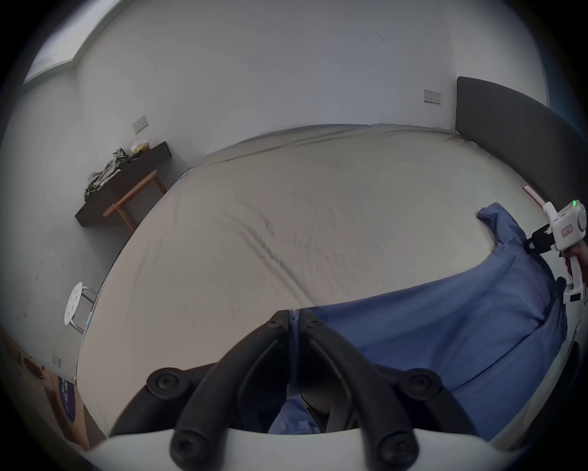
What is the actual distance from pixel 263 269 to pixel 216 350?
0.15 meters

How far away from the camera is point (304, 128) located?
3.200ft

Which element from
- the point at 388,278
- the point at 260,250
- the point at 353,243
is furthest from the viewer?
the point at 260,250

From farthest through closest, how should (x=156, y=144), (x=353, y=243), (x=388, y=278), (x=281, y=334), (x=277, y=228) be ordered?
(x=156, y=144)
(x=277, y=228)
(x=353, y=243)
(x=388, y=278)
(x=281, y=334)

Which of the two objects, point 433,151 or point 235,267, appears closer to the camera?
point 235,267

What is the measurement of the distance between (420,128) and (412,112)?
0.463 ft

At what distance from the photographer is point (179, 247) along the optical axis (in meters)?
0.39

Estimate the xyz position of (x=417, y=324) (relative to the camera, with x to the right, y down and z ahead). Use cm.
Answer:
(15.5, 11.1, 16.6)

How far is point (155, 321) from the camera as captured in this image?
0.24 m

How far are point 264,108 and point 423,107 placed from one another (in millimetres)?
1138

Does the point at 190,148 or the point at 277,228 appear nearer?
the point at 277,228

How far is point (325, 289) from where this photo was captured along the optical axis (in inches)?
9.81

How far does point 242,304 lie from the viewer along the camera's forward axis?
10.05 inches

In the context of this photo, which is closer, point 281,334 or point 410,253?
point 281,334

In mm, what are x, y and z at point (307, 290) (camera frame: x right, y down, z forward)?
(20, 82, 254)

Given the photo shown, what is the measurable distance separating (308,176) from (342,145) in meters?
0.32

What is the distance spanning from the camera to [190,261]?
34.5 centimetres

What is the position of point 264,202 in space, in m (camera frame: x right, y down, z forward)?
(-0.079, -0.088, 0.448)

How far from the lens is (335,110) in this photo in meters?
0.91

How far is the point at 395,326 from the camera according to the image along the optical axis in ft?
0.55

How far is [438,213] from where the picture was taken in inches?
11.98

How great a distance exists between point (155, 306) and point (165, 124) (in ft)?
4.36

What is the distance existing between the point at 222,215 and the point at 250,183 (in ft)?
0.53
